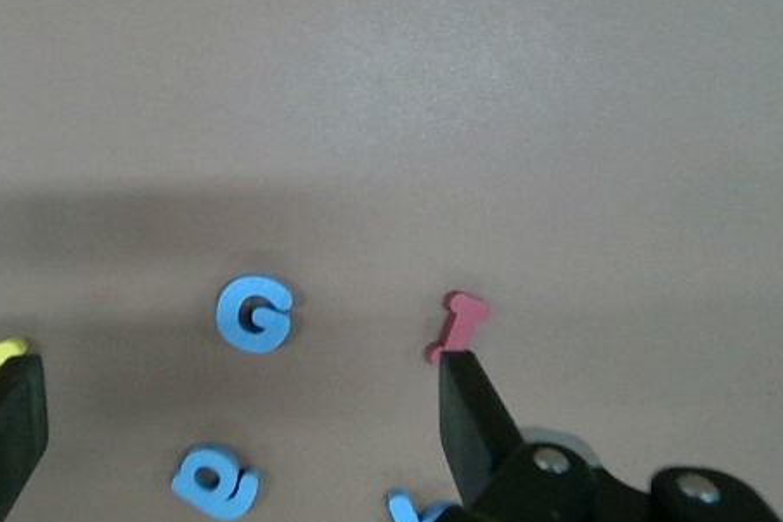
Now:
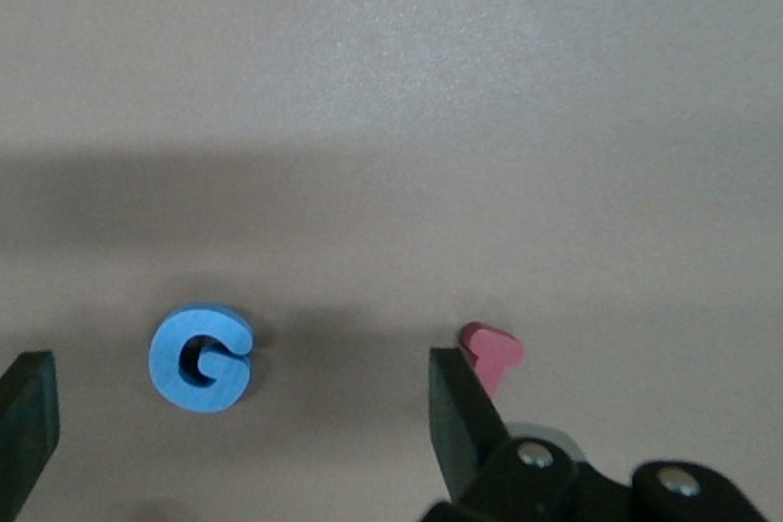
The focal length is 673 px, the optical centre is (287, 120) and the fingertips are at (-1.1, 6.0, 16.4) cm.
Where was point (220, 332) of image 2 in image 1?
[269, 294]
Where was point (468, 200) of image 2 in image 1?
[451, 201]
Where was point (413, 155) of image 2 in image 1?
[410, 167]
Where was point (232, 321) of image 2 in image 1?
[278, 286]
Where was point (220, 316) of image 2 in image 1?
[269, 282]
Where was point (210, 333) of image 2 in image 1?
[261, 294]
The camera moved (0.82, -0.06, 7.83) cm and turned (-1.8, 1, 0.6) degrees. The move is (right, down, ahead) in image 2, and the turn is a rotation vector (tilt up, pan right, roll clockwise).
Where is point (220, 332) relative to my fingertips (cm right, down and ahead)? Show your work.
Match in image 1: (269, 294)
Lens distortion: small
With the camera's turn undone = (269, 294) rotated by (1.8, -1, -0.6) degrees = (259, 272)
Disparity in y = 272 − 332 = -60 px
Pixels from centre = 272 − 120 = 152 px
Depth = (focal length × move down − pixels from centre × move ahead) ÷ disparity = (673 × (-0.06) − 152 × 7.83) ÷ (-60) = (-40.38 − 1190.16) ÷ (-60) = -1230.54 ÷ (-60) = 20.5 cm
Right of the camera = (x − centre x) × depth ÷ focal length = (220 − 287) × 20.5 ÷ 673 = -2.0 cm
Down from the camera = (y − centre y) × depth ÷ focal length = (332 − 120) × 20.5 ÷ 673 = 6.5 cm
From the fingertips = (right, down, depth) − fingertips = (-2.0, 6.5, 20.5) − (-1.1, 6.0, 16.4) = (-0.9, 0.5, 4.1) cm
Between the fingers? no
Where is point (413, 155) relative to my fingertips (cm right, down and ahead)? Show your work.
Match in image 1: (410, 167)
Lens distortion: small
With the camera's turn undone = (410, 167) rotated by (1.8, -1, -0.6) degrees = (398, 144)
Disparity in x = 398 − 413 = -15 px
Pixels from centre = 398 − 287 = 111 px
Depth = (focal length × move right − pixels from centre × move ahead) ÷ disparity = (673 × 0.82 − 111 × 7.83) ÷ (-15) = (551.86 − 869.13) ÷ (-15) = -317.27 ÷ (-15) = 21.2 cm
Right of the camera = (x − centre x) × depth ÷ focal length = (413 − 287) × 21.2 ÷ 673 = 4.0 cm
Down from the camera = (y − centre y) × depth ÷ focal length = (155 − 120) × 21.2 ÷ 673 = 1.1 cm
From the fingertips = (right, down, depth) − fingertips = (4.0, 1.1, 21.2) − (-1.1, 6.0, 16.4) = (5.1, -4.9, 4.8) cm
Between the fingers? no
